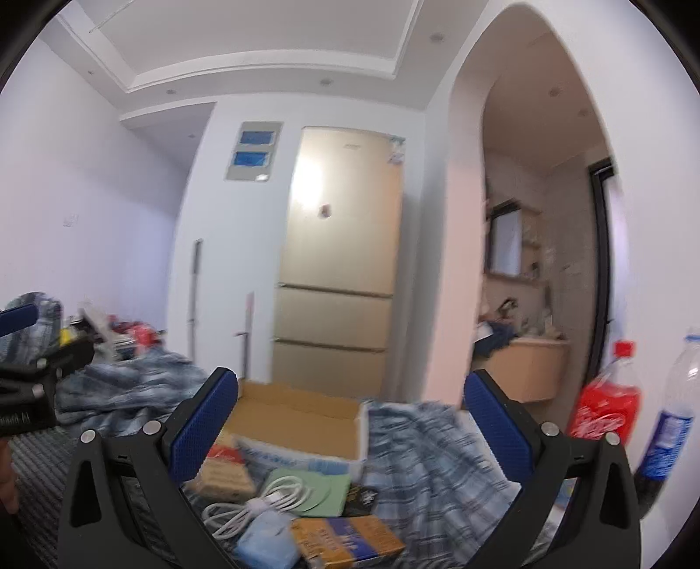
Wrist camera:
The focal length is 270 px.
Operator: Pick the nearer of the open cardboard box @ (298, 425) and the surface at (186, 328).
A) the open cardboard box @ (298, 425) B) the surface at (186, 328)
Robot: A
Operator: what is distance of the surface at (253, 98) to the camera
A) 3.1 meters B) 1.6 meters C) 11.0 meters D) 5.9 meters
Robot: B
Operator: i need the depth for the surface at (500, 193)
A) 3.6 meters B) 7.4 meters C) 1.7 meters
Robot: C
